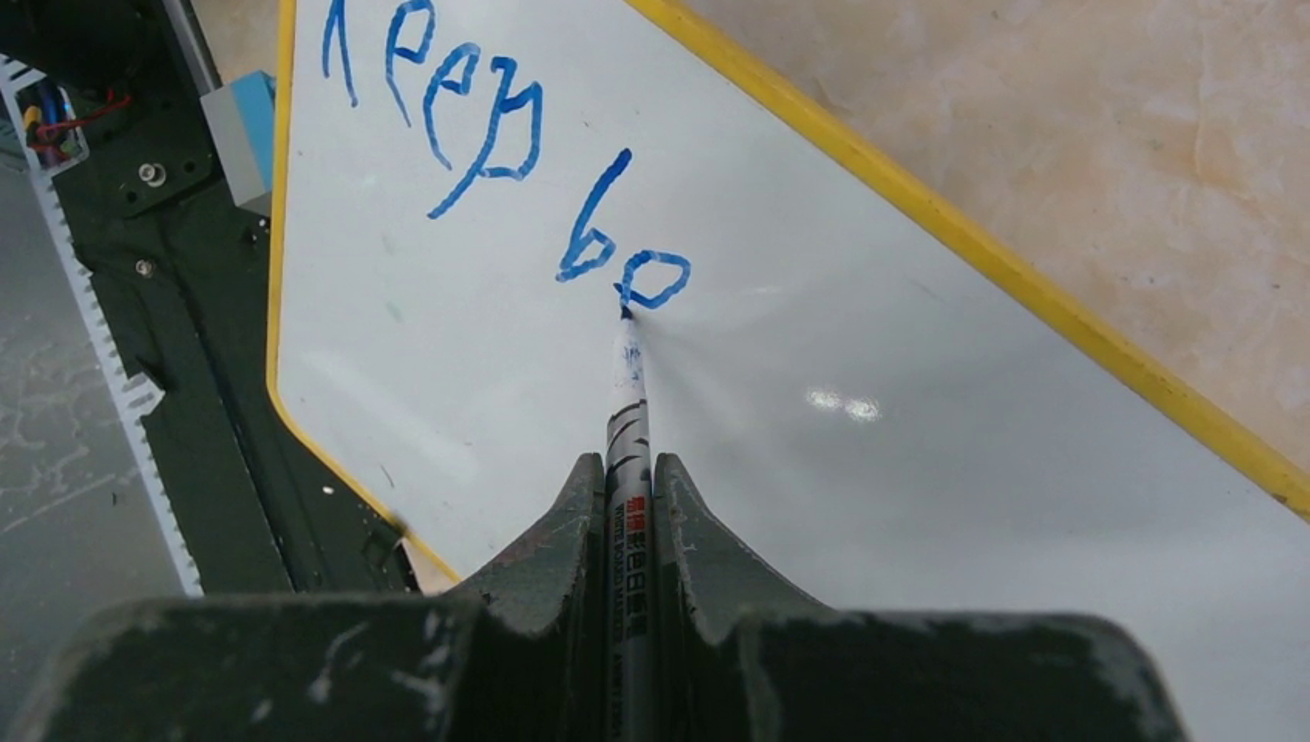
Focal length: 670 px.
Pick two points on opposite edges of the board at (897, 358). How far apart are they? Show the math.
Physical size ≈ 30.0 cm
Edges: (277, 230), (1242, 429)
Size in the image = √((1242 − 277)² + (429 − 230)²) = 985 px
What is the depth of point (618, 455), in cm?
13.8
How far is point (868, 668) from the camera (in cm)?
3.3
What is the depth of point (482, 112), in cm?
18.3
